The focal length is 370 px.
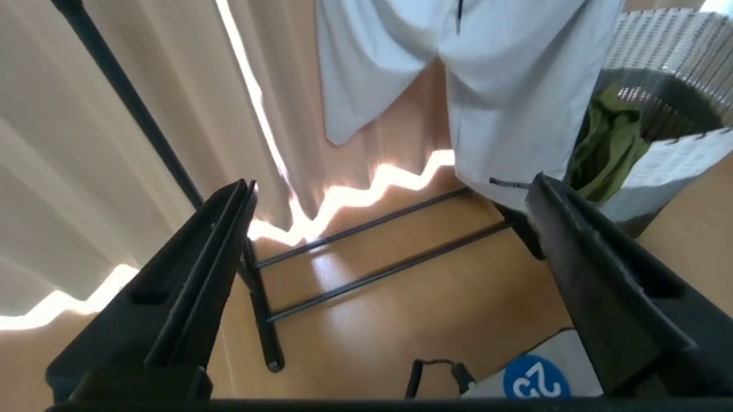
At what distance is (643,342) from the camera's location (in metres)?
0.100

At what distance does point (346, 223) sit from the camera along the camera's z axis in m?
1.131

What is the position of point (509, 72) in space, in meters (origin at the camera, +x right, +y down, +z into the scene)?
(0.229, -0.213, 0.593)

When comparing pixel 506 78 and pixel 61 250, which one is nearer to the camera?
pixel 506 78

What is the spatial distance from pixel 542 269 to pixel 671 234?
1.219ft

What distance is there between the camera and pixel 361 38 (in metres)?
0.651

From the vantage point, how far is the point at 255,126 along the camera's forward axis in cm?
83.3

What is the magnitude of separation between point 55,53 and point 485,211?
3.398 ft

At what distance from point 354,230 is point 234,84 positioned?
527 mm

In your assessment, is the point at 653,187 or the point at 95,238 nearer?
the point at 653,187

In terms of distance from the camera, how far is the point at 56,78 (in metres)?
0.667

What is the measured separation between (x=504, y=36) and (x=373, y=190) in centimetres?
69.1

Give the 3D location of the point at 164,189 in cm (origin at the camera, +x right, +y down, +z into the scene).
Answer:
(-49.4, -4.4, 92.8)

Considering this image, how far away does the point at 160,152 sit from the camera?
1.916 ft

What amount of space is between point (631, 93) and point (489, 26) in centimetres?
74.6

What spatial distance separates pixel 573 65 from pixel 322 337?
2.557 feet

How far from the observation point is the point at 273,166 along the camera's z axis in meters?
0.943

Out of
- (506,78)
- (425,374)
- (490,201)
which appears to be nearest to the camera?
(506,78)

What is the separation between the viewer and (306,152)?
3.241ft

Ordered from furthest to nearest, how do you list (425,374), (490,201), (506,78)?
(490,201) > (425,374) > (506,78)

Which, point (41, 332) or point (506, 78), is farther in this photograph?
point (41, 332)

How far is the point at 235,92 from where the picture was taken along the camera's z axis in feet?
2.488

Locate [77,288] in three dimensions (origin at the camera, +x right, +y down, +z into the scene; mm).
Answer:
(-822, 236, 1071)
